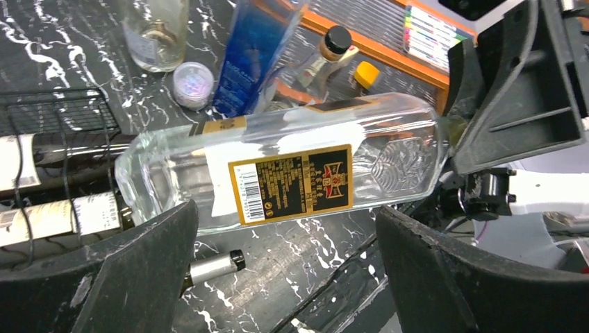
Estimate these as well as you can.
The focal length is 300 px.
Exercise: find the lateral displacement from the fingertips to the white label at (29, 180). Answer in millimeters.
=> 292 mm to the left
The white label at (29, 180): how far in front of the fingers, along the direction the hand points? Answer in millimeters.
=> 123 mm
